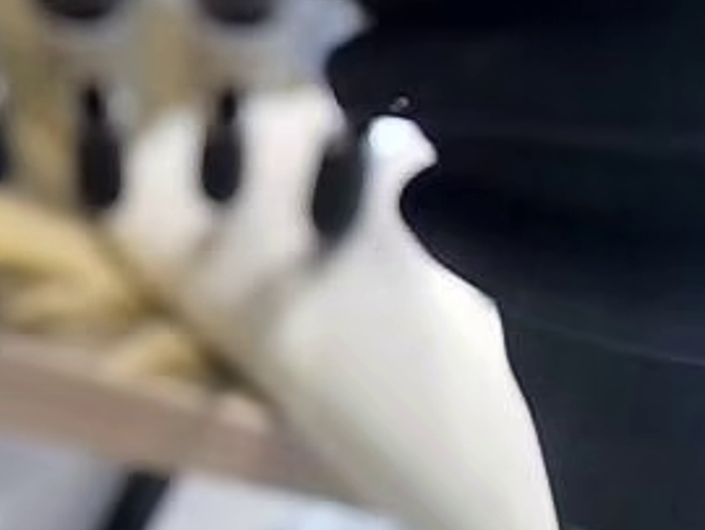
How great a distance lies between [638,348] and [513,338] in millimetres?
21

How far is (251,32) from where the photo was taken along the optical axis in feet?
0.427

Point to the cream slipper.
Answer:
[379,374]

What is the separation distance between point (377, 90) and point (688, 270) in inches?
1.16

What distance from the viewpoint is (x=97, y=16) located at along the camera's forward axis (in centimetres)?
11.6

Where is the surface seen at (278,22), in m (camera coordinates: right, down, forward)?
(-0.012, -0.037, 0.130)

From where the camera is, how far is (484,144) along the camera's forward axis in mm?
76

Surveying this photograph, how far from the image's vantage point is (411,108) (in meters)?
0.076

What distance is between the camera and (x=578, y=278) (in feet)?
0.243

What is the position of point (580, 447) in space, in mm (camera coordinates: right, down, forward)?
(25, 21, 96)

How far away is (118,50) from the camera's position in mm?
130

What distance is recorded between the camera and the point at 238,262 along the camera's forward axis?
0.732 feet

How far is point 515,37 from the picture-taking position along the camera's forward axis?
0.066 meters
